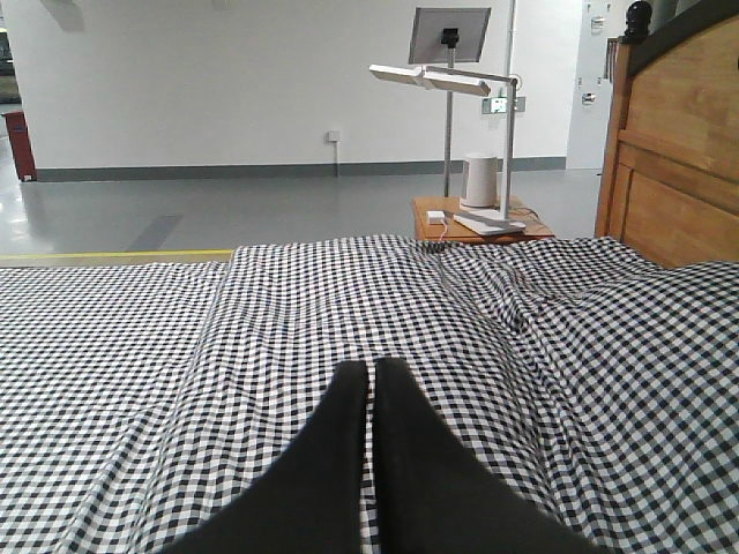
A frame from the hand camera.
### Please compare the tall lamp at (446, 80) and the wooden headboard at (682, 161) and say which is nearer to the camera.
wooden headboard

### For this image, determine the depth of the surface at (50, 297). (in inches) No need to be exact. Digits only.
54

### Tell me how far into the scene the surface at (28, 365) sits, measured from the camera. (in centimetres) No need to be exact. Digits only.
108

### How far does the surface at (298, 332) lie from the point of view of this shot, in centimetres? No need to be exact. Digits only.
102

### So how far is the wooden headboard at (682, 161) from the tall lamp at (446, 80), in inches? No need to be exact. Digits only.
25

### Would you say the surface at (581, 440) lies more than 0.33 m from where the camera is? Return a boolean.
True

